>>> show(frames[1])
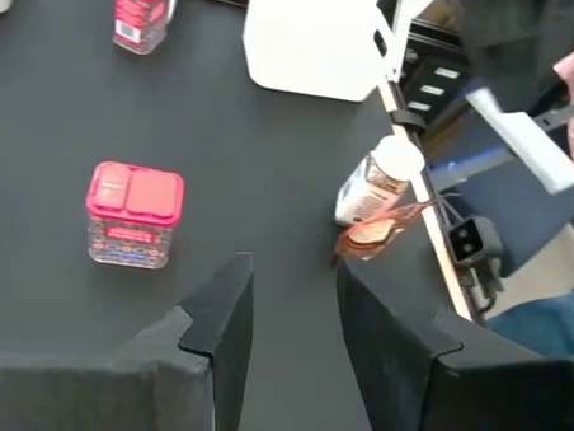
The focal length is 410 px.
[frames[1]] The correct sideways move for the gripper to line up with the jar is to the left.
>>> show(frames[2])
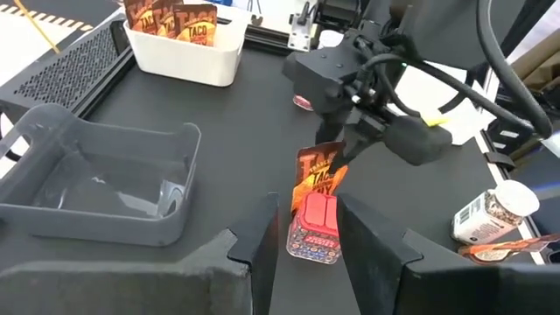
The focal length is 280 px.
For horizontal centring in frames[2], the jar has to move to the left.
